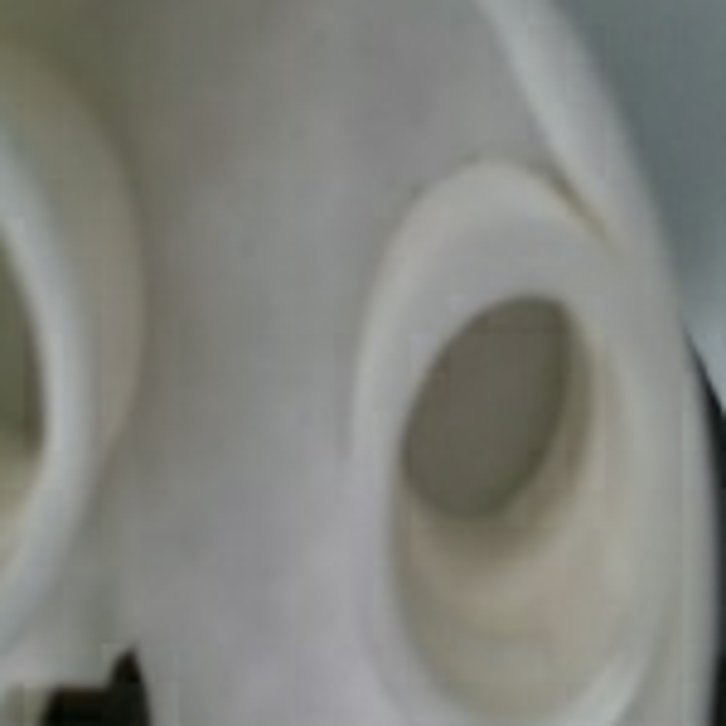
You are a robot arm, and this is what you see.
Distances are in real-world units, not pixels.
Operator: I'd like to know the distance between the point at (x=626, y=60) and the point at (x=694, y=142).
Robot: roughly 0.4 inches
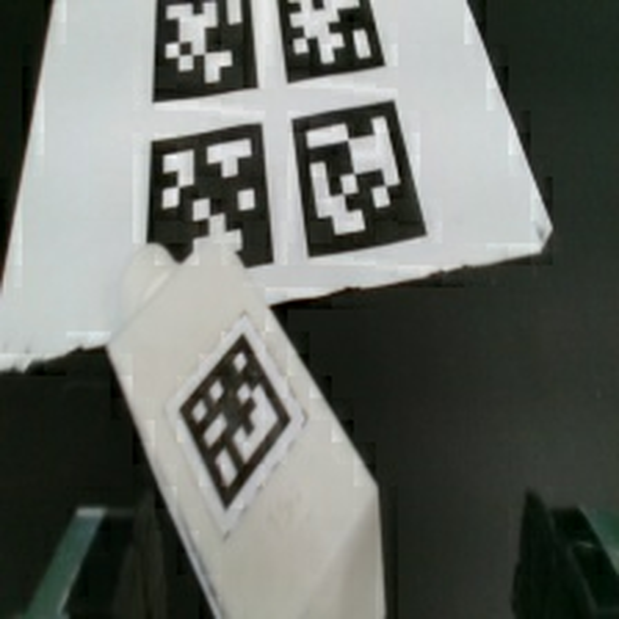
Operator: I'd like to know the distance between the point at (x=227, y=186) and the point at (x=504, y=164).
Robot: roughly 4.6 inches
